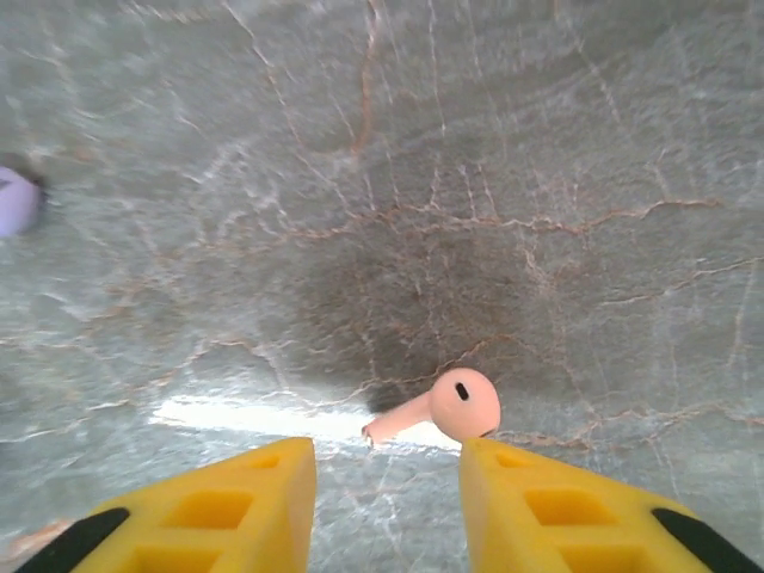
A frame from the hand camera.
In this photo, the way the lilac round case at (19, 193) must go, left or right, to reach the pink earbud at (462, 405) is right.
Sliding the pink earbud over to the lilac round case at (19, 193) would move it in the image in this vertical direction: up.
